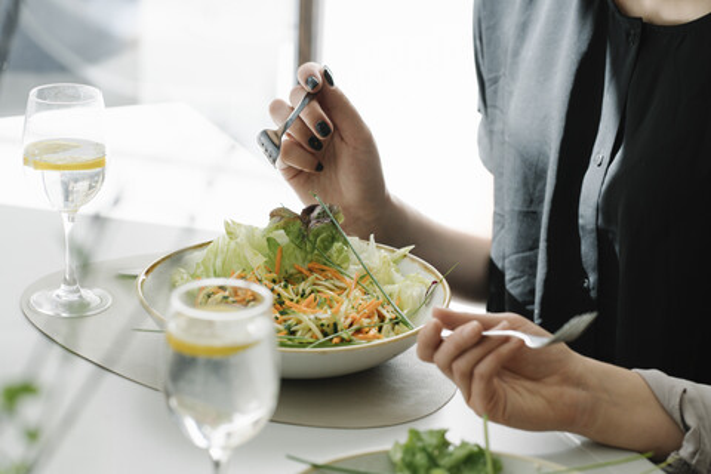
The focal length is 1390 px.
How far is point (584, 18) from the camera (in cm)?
154.1
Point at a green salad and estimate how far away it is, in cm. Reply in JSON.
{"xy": [317, 279], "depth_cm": 127.1}
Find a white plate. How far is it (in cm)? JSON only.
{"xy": [299, 357], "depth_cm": 112.8}
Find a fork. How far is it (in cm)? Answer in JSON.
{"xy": [554, 338], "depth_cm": 103.0}
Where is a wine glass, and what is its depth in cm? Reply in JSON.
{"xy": [67, 177], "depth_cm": 126.6}
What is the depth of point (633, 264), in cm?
147.7
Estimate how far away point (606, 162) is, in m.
1.484
